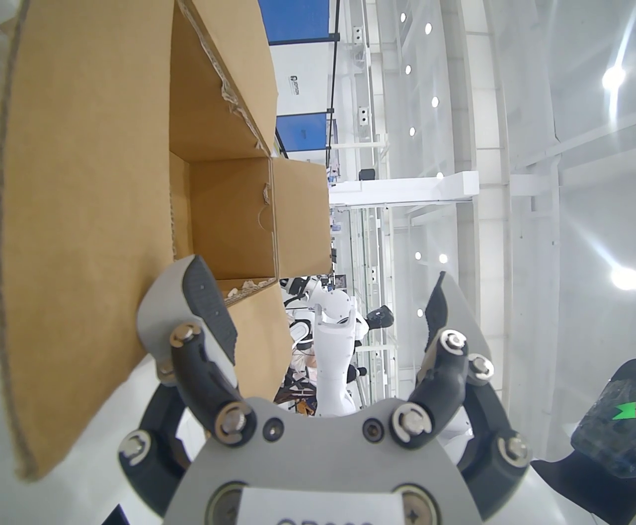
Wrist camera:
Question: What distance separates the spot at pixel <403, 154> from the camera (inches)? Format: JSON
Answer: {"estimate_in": 238.8}

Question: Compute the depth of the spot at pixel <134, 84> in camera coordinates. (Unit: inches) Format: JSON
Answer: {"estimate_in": 4.2}

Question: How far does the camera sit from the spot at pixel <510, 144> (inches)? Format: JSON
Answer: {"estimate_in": 164.2}

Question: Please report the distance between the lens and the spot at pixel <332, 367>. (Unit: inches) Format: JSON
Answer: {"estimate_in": 23.1}

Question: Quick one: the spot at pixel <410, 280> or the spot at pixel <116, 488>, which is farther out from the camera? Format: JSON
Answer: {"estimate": "spot at pixel <410, 280>"}

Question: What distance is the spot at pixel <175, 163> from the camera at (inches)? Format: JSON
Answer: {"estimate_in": 15.5}

